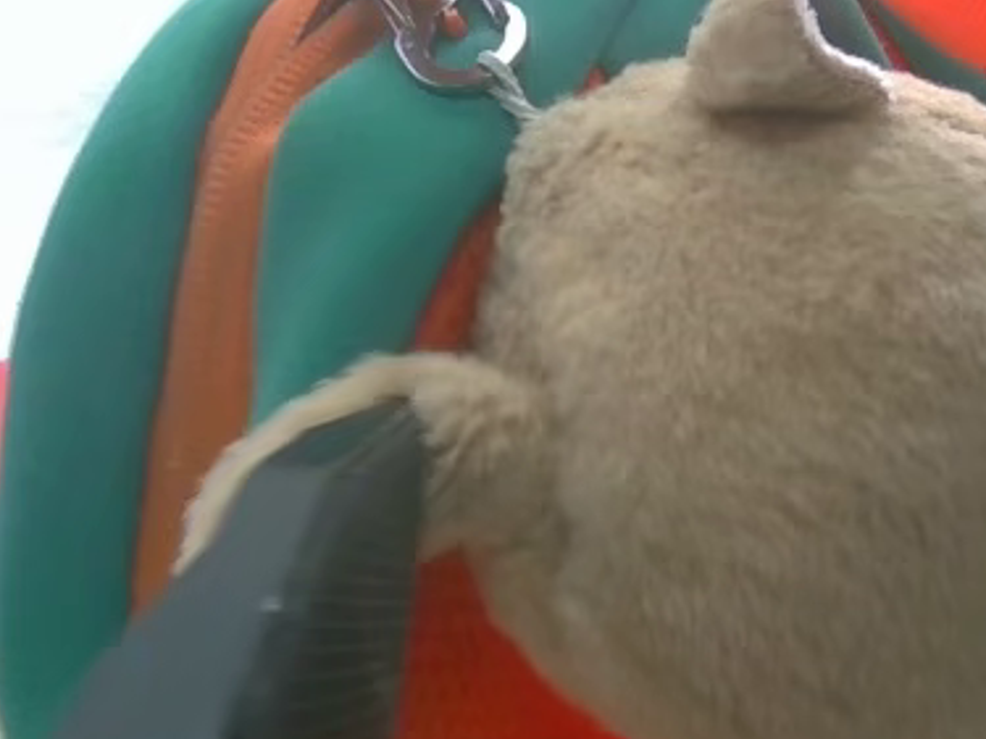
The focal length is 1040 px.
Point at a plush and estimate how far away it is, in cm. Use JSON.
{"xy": [774, 429], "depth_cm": 8.5}
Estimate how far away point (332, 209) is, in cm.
11.0
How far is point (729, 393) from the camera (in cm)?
8.7
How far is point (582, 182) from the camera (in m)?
0.103
